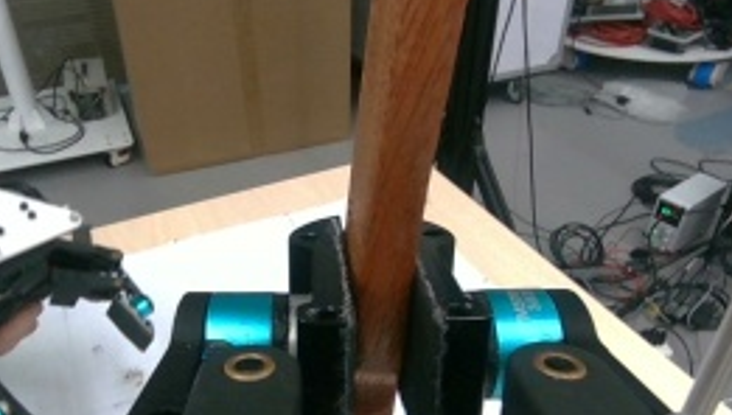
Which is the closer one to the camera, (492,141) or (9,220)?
(9,220)

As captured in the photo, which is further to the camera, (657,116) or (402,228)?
(657,116)

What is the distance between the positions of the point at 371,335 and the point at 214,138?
208.6 centimetres

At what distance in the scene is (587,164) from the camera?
7.307ft

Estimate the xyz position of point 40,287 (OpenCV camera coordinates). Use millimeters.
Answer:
(-210, 51, 371)

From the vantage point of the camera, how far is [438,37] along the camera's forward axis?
7.5 cm

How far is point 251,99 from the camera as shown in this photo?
2083mm

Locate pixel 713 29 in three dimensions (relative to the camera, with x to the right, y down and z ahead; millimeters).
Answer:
(1504, -771, 2867)

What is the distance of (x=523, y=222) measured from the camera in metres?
1.915

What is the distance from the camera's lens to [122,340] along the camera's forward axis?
0.520 meters

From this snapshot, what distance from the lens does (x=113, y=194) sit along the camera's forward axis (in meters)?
1.949

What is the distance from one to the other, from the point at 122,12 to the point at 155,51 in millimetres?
151

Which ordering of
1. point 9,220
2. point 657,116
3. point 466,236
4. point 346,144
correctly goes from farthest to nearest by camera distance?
point 657,116 > point 346,144 > point 466,236 > point 9,220

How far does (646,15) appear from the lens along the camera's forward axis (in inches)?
113.06

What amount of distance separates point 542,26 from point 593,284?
1.320 m

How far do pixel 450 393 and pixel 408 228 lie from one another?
23 millimetres

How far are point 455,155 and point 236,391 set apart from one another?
158.2cm

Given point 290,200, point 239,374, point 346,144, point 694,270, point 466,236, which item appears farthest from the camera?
point 346,144

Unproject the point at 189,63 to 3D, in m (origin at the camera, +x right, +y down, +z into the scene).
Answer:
(-0.567, -0.462, 1.932)

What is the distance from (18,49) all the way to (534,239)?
181.7 centimetres

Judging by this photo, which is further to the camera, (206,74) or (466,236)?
(206,74)

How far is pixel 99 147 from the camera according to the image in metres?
2.059

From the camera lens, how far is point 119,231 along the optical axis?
2.249 ft
